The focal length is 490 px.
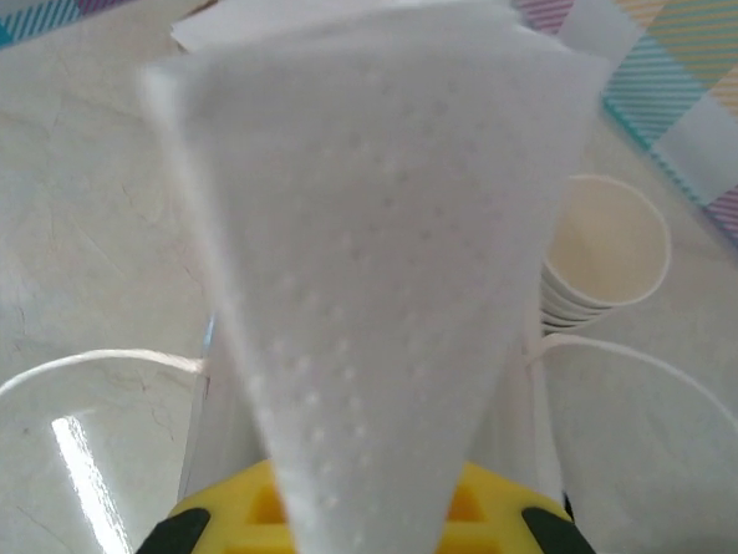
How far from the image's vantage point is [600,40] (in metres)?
0.544

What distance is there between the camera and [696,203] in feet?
1.748

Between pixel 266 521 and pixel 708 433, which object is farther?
pixel 708 433

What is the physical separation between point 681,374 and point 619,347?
0.060 m

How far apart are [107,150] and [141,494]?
13.20 inches

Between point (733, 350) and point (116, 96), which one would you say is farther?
point (116, 96)

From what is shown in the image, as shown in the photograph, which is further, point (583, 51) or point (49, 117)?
point (583, 51)

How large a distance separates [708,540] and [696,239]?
281 millimetres

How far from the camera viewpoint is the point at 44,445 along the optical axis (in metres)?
0.395

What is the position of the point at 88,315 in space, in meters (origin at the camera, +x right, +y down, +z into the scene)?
(-0.253, 0.035, 0.434)

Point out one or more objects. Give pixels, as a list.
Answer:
- white napkin (375, 258)

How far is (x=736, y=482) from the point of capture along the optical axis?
16.88 inches

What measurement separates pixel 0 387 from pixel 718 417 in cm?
63.0

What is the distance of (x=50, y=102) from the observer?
1.664ft

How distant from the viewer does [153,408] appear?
411 mm

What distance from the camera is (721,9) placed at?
432mm

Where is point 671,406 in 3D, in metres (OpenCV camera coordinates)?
(0.274, 0.117, 0.447)

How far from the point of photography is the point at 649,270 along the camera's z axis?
306mm
